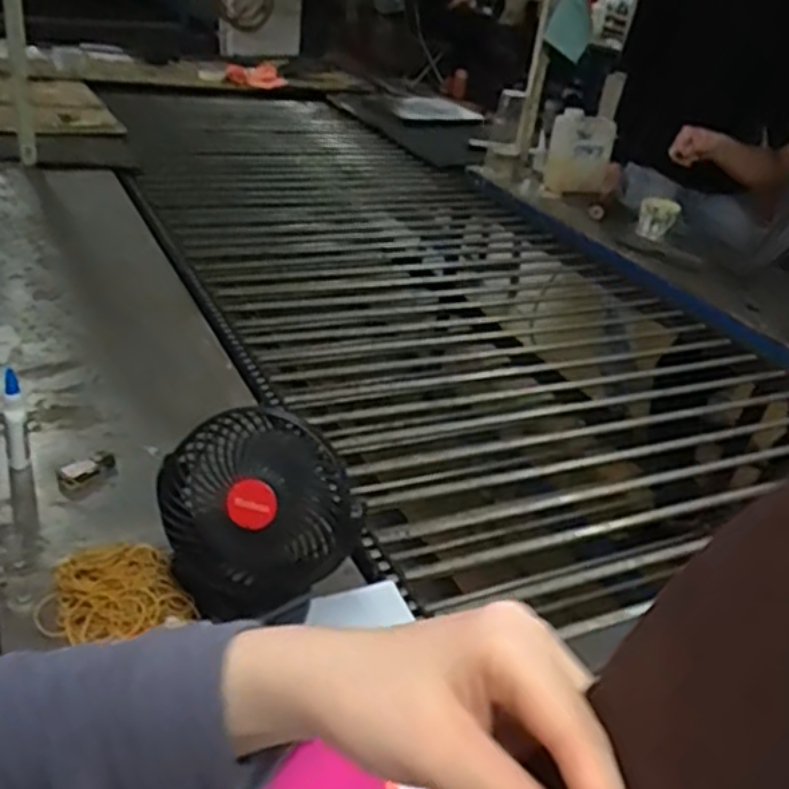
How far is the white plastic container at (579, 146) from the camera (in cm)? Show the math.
Edges: (577, 108), (558, 195)
Real span ≈ 20.2 cm
Span in the image = √((577 - 558)² + (195 - 108)²) = 89 px
Focal length ≈ 810 px
Depth = focal length × real span / span in the image = 810 × 20.2 / 89 = 183.8 cm
